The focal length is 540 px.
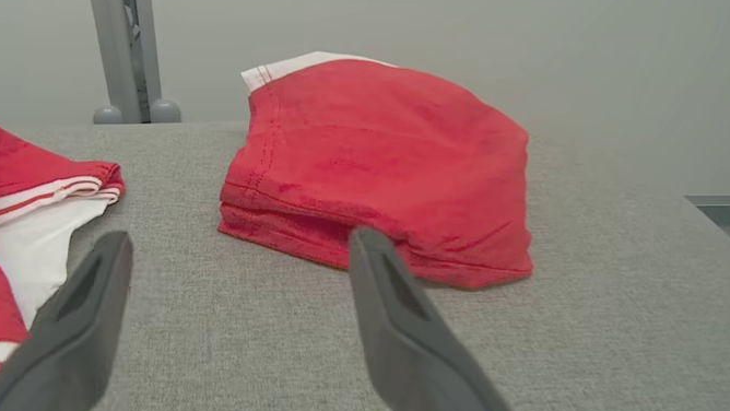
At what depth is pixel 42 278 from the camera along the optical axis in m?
0.229

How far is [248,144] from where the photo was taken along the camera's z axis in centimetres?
30.1

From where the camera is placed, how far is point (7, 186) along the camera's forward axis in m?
0.252

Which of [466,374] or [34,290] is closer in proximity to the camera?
[466,374]

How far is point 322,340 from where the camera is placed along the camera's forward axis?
0.778 ft

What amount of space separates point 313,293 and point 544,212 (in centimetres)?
15.5

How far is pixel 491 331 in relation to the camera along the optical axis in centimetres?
25.7

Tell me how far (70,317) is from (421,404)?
0.053 m

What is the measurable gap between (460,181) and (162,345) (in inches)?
6.25

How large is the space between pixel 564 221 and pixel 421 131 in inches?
3.72

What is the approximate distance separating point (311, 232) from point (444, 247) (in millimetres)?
61

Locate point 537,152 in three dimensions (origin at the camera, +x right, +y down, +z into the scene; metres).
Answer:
(0.114, -0.037, 0.403)

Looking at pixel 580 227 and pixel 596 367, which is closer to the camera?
pixel 596 367

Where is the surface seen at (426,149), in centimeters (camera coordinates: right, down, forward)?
(3.2, -3.1, 30.7)

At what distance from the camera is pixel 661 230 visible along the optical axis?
347 millimetres

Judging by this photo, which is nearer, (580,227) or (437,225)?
(437,225)

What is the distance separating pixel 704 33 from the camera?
29.91 inches

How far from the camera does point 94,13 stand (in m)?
0.559

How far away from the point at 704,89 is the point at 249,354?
2.623 ft

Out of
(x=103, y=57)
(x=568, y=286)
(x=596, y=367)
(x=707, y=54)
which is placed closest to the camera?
(x=596, y=367)

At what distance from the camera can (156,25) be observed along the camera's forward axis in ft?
1.951

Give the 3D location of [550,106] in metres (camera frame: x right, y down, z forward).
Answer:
(0.240, -0.134, 0.786)

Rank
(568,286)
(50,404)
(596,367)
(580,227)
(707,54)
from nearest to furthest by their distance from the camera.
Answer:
(50,404) → (596,367) → (568,286) → (580,227) → (707,54)
